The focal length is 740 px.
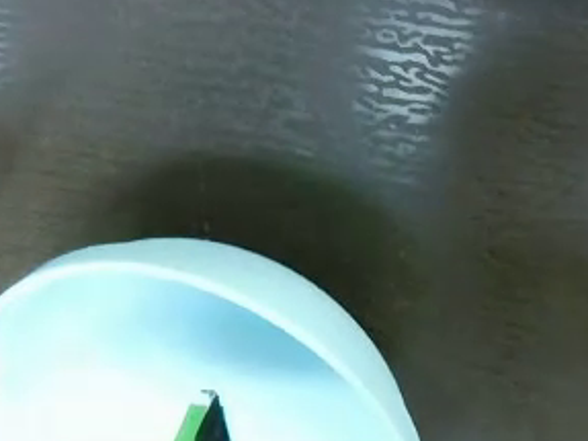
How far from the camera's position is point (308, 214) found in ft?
0.605

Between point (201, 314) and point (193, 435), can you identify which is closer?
point (193, 435)

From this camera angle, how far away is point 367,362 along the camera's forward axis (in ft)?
0.455

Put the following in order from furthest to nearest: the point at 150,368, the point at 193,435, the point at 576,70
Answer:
the point at 150,368 → the point at 576,70 → the point at 193,435

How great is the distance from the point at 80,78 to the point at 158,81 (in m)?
0.023

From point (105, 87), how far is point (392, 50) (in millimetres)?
75

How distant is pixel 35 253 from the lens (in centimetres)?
21.3

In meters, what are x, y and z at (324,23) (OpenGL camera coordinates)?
(0.006, 0.045, -0.166)

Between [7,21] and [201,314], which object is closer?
[201,314]

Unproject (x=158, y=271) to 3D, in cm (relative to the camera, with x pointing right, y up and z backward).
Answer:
(-2.5, -0.9, -13.6)

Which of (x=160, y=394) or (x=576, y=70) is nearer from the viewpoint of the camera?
(x=576, y=70)

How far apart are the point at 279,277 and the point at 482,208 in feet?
0.183

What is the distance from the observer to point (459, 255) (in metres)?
0.177

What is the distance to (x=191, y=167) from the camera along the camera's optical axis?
188 millimetres

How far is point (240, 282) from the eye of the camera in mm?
136

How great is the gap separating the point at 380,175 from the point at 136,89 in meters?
0.065

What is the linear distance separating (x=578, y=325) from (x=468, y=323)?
2.8cm

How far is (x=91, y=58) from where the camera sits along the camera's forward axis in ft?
0.607

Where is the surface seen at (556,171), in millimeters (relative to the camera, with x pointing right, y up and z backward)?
(60, 11, -163)

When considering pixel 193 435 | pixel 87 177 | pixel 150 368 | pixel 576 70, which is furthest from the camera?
pixel 87 177

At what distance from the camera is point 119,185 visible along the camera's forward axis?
19.7 cm

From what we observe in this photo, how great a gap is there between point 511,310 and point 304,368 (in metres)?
0.055

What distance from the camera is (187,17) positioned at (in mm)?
174
